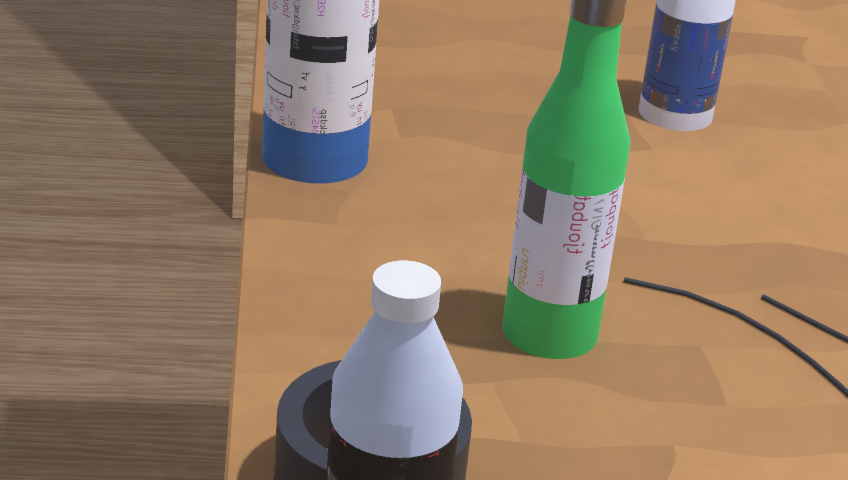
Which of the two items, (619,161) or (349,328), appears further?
(349,328)

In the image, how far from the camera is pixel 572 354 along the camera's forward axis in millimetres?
1010

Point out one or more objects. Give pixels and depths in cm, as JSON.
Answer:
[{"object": "bottle", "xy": [396, 386], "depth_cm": 73.1}]

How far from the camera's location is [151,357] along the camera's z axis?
7.206 feet

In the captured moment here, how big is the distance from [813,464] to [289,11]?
445 millimetres

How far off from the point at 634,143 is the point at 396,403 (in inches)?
22.23

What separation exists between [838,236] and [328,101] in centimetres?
36.6

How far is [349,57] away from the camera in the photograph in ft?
3.667

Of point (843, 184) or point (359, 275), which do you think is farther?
point (843, 184)

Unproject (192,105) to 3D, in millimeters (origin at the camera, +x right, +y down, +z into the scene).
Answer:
(-389, -226, 2798)

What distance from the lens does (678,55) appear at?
1.242 m

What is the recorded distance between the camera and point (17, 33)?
297.5cm

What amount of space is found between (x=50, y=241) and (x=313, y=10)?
4.620 ft

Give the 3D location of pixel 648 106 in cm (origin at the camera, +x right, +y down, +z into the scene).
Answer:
(17.3, -10.3, 127.8)

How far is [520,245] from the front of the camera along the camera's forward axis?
985 mm

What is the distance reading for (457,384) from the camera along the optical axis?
2.468 ft

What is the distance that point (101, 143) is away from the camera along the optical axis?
2.665 m

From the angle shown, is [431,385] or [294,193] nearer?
[431,385]
